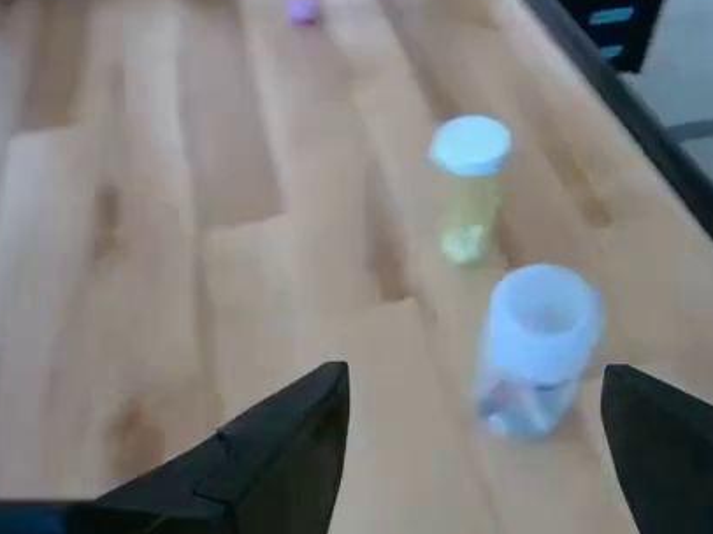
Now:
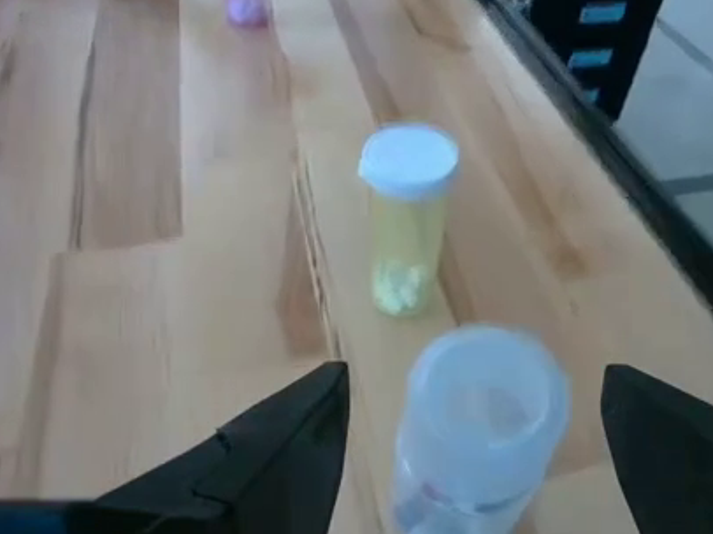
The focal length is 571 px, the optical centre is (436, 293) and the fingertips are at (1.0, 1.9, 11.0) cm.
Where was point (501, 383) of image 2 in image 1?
[554, 303]
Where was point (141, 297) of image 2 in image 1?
[264, 262]
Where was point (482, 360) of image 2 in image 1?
[540, 289]
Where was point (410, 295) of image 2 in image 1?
[473, 249]
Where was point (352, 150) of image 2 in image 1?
[413, 129]
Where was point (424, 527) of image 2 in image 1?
[498, 414]
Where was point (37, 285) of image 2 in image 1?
[184, 257]
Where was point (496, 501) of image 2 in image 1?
[550, 384]
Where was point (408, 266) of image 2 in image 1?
[470, 225]
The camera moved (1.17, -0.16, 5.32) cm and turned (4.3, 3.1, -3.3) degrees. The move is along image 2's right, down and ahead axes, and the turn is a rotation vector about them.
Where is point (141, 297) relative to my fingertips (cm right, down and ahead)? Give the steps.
Match in image 1: (264, 262)
Lens distortion: small
Without the rotation = (264, 262) rotated by (-4.3, -3.1, 3.3) degrees = (231, 294)
Parallax in x = 231 - 141 = 90 px
Pixels from centre = 231 - 436 = -205 px
Depth = (focal length · move right - pixels from centre · move ahead) / parallax = (571 · 1.17 - (-205) · 5.32) / 90 = (668.07 - (-1090.6)) / 90 = 1758.67 / 90 = 19.5 cm
Right of the camera = (x - centre x) · depth / focal length = (141 - 436) · 19.5 / 571 = -10.1 cm
Down from the camera = (y - centre y) · depth / focal length = (297 - 293) · 19.5 / 571 = 0.1 cm
Offset = (right, down, depth) - fingertips = (-10.1, 0.1, 19.5) - (1.0, 1.9, 11.0) = (-11.1, -1.8, 8.5) cm
Between the fingers? no
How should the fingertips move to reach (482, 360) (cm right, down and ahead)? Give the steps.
Match in image 1: (540, 289)
Lens distortion: small
Without the rotation = (540, 289) rotated by (-4.3, -3.1, 3.3) degrees = (507, 337)
Parallax in x = 507 - 482 = 25 px
Pixels from centre = 507 - 436 = 71 px
Depth = (focal length · move right - pixels from centre · move ahead) / parallax = (571 · 1.17 - 71 · 5.32) / 25 = (668.07 - 377.72) / 25 = 290.35 / 25 = 11.6 cm
Right of the camera = (x - centre x) · depth / focal length = (482 - 436) · 11.6 / 571 = 0.9 cm
Down from the camera = (y - centre y) · depth / focal length = (360 - 293) · 11.6 / 571 = 1.4 cm
Offset = (right, down, depth) - fingertips = (0.9, 1.4, 11.6) - (1.0, 1.9, 11.0) = (-0.1, -0.5, 0.6) cm
Between the fingers? maybe
